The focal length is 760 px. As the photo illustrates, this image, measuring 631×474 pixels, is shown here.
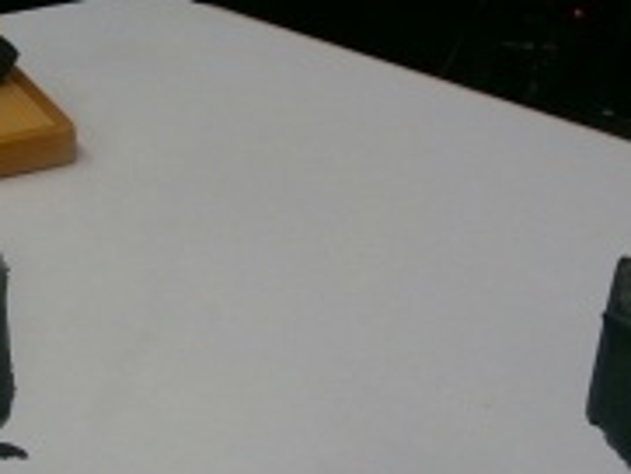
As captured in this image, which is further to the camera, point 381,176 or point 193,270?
point 381,176

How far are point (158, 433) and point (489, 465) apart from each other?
0.349 feet

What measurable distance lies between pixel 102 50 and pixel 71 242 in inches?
11.38

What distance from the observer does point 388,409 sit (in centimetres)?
26.4

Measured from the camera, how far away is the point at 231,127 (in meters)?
0.47

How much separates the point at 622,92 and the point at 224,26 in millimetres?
1457

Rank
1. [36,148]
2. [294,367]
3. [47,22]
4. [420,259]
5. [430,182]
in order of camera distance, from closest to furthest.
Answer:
1. [294,367]
2. [420,259]
3. [36,148]
4. [430,182]
5. [47,22]

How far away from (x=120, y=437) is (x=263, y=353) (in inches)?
2.59

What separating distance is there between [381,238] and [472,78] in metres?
1.51

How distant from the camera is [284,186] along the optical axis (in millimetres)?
405

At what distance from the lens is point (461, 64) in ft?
5.75

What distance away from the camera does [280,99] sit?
0.52 m

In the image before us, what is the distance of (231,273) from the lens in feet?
1.07

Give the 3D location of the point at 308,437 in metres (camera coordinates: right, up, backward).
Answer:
(-0.003, -0.066, -0.248)

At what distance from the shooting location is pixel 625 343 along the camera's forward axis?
9.5cm

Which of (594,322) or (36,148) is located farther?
(36,148)

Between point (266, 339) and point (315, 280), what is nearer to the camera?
point (266, 339)

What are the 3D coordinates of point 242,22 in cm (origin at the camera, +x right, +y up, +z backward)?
(-6.7, 19.1, -68.0)

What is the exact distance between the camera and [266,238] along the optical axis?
0.35 metres

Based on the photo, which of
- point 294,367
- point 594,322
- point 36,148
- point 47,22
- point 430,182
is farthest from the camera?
point 47,22

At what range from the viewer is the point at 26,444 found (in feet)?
0.75

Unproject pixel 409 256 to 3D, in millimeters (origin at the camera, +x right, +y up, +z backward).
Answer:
(42, -9, -353)

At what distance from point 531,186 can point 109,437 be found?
283 millimetres
